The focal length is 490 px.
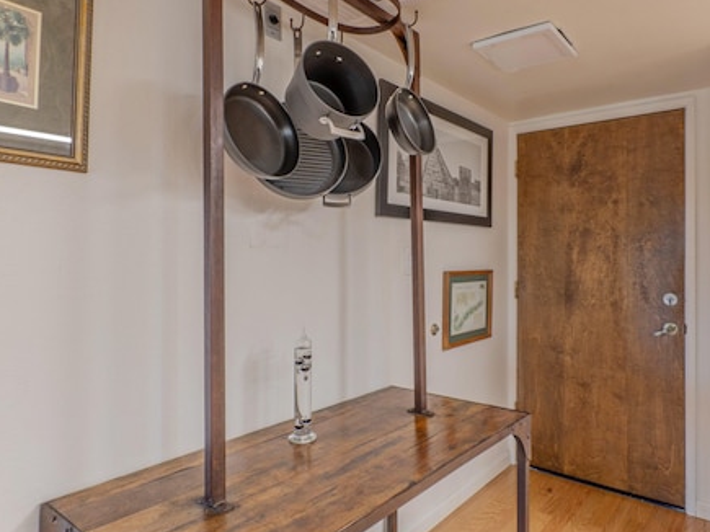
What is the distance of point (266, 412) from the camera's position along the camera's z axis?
154 cm

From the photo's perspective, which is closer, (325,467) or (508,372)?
(325,467)

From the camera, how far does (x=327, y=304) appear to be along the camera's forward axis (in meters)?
1.76

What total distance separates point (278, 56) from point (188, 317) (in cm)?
87

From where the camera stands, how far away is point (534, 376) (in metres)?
2.88

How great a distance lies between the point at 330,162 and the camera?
154cm

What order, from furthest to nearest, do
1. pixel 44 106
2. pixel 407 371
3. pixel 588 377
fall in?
pixel 588 377, pixel 407 371, pixel 44 106

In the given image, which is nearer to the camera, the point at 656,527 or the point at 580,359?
the point at 656,527

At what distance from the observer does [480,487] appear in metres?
2.66

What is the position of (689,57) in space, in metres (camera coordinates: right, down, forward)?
(1.41, -0.87, 2.00)

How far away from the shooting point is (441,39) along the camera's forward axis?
1.91 m

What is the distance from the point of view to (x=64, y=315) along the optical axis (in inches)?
45.5

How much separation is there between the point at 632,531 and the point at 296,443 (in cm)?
188

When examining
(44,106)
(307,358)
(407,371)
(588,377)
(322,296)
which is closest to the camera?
(44,106)

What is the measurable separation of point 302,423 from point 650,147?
7.53 ft

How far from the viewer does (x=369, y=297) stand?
195cm

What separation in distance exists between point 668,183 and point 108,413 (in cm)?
265

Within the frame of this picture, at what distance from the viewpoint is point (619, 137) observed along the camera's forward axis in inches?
102

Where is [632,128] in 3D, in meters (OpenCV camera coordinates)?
(1.49, -0.74, 2.57)

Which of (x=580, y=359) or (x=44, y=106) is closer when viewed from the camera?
(x=44, y=106)

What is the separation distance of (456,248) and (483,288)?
0.37 m

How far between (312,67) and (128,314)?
30.4 inches

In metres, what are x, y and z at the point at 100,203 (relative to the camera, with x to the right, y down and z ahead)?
(-0.59, -0.14, 1.22)
